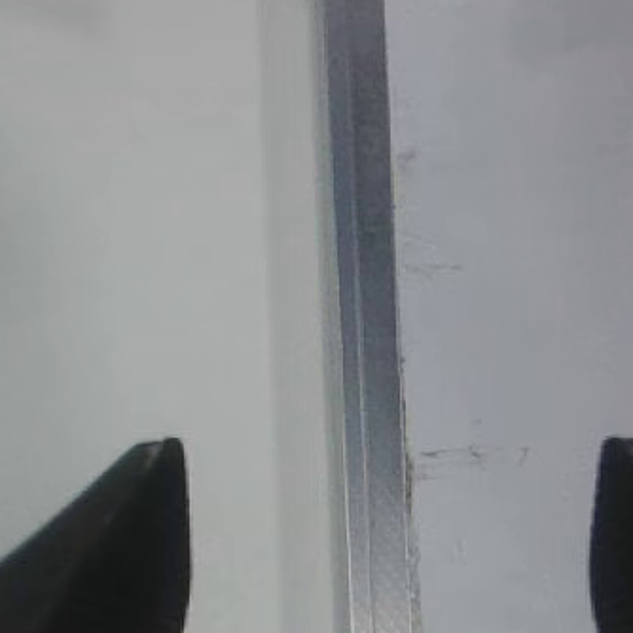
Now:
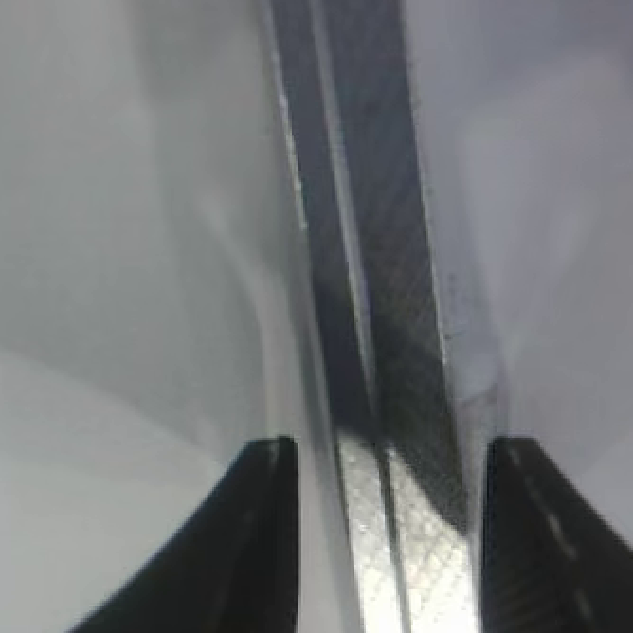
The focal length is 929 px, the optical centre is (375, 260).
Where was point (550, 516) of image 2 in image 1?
on the gripper
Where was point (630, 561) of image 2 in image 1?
on the gripper
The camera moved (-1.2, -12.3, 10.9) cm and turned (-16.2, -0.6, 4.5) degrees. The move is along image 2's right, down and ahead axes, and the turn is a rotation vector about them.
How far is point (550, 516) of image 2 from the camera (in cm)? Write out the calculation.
In image 1: it moves with the camera, so can't triangulate
Depth by eye ≈ 9.4 cm
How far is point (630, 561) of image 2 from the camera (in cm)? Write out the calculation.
In image 1: it moves with the camera, so can't triangulate
Depth by eye ≈ 8.8 cm
